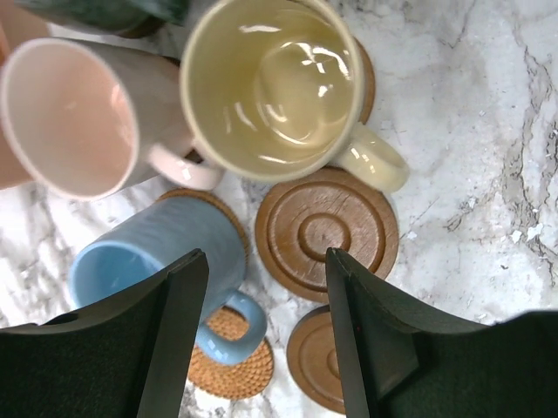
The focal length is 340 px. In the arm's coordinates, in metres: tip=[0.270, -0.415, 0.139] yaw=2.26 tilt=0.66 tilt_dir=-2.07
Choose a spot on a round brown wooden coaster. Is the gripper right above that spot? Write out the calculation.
Round brown wooden coaster: pixel (310, 347)
Going straight down, the gripper lands at: (313, 199)
Error right in the picture: about 0.001 m
Error up in the picture: about -0.131 m
Picture right, in the arm's axes = (cos(yaw), sin(yaw)) = (cos(2.26), sin(2.26)) = (-0.636, 0.772)
Picture up, in the arm's axes = (-sin(yaw), cos(yaw)) = (-0.772, -0.636)
Move = error right * picture right + error up * picture up = 0.001 * (-0.636, 0.772) + (-0.131) * (-0.772, -0.636) = (0.100, 0.084) m
Goal = tip + move = (0.270, -0.415) + (0.100, 0.084) = (0.370, -0.331) m
Length of the move = sqrt(0.100^2 + 0.084^2) = 0.131 m
Lined up (within 0.02 m)? 0.131 >= 0.02, so no
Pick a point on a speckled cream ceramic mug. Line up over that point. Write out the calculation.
Speckled cream ceramic mug: pixel (274, 95)
Going straight down, the gripper lands at: (313, 199)
Error right in the picture: about -0.028 m
Error up in the picture: about 0.075 m
Picture right, in the arm's axes = (cos(yaw), sin(yaw)) = (cos(2.26), sin(2.26)) = (-0.636, 0.772)
Picture up, in the arm's axes = (-sin(yaw), cos(yaw)) = (-0.772, -0.636)
Move = error right * picture right + error up * picture up = -0.028 * (-0.636, 0.772) + 0.075 * (-0.772, -0.636) = (-0.040, -0.069) m
Goal = tip + move = (0.270, -0.415) + (-0.040, -0.069) = (0.230, -0.484) m
Length of the move = sqrt((-0.040)^2 + (-0.069)^2) = 0.080 m
Lined up already (within 0.02 m)? 0.080 >= 0.02, so no
